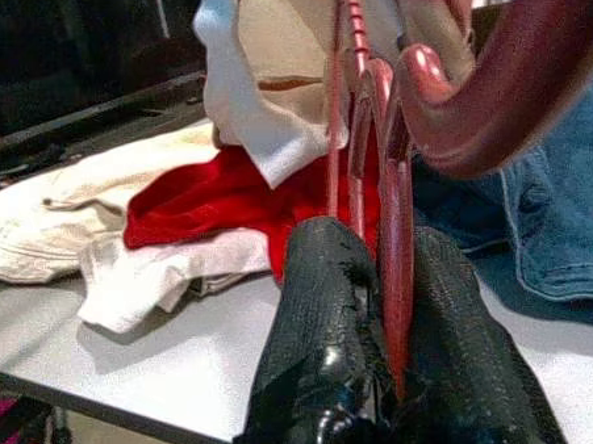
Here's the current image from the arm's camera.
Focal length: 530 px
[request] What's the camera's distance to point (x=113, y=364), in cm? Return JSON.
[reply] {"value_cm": 32.1}
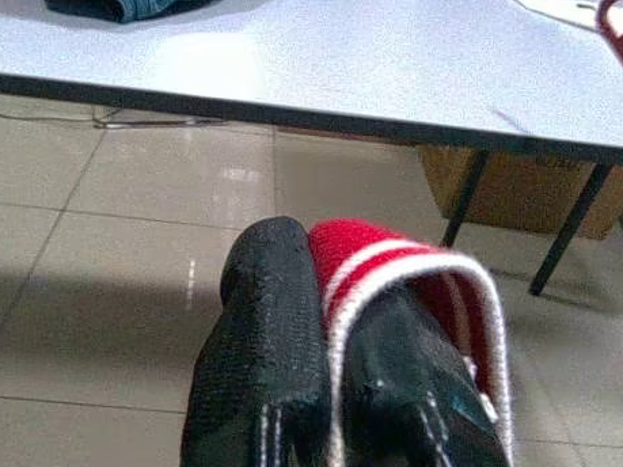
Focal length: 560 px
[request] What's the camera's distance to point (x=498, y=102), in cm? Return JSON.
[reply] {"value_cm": 47.2}
